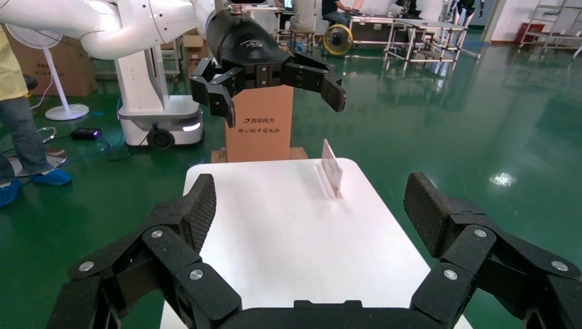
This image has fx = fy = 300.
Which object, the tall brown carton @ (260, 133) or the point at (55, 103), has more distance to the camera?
the point at (55, 103)
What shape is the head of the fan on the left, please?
Round.
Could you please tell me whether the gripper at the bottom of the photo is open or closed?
It is open.
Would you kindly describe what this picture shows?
A gripper faces a white tabletop with a small thin panel standing on it, while a white robot arm with a black gripper reaches in from behind in a workshop with a shiny green floor.
